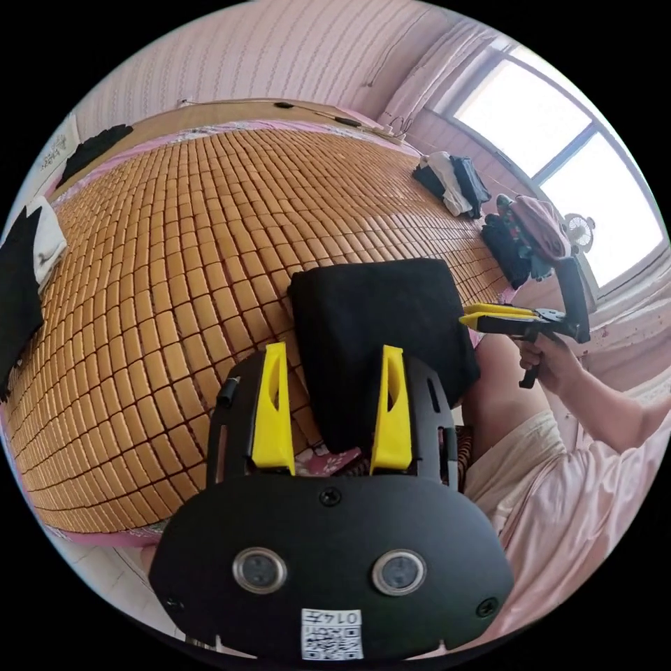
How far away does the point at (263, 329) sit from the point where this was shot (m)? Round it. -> roughly 0.23 metres
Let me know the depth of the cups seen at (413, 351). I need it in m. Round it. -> cups not visible
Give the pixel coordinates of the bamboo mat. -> (175, 244)
